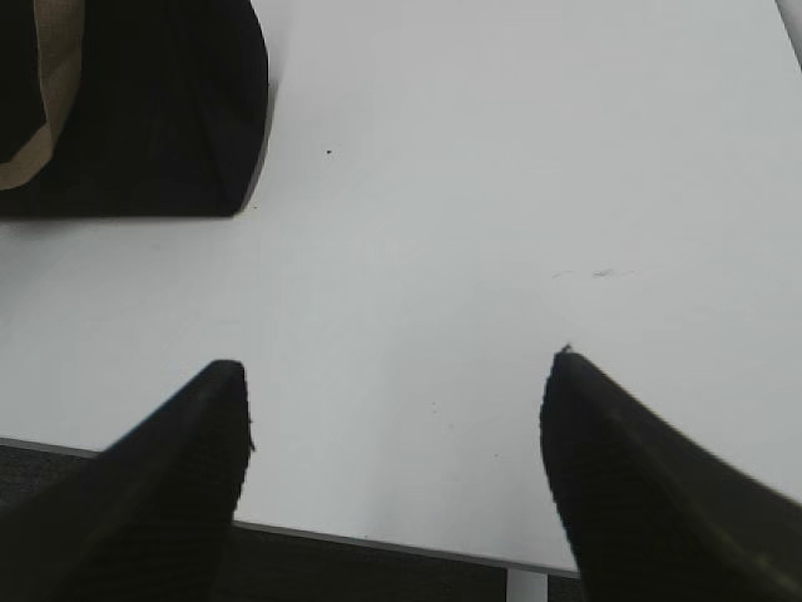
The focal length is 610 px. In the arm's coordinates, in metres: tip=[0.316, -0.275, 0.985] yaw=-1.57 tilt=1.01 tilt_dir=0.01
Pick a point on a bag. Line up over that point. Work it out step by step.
Bag: at (139, 113)
Going straight down, the gripper lands at: (397, 575)
Offset right in the image ≈ -0.148 m
Offset up in the image ≈ 0.239 m
Image right, in the arm's axes = (cos(yaw), sin(yaw)) = (cos(-1.57), sin(-1.57)) = (0.001, -1.000)
Image up, in the arm's axes = (-sin(yaw), cos(yaw)) = (1.000, 0.001)
Move = offset right × image right + offset up × image up = -0.148 × (0.001, -1.000) + 0.239 × (1.000, 0.001) = (0.239, 0.148) m
Goal = tip + move = (0.316, -0.275) + (0.239, 0.148) = (0.555, -0.127) m
Length of the move = √(0.239² + 0.148²) = 0.281 m
Already lined up (within 0.02 m)? 0.281 ≥ 0.02, so no
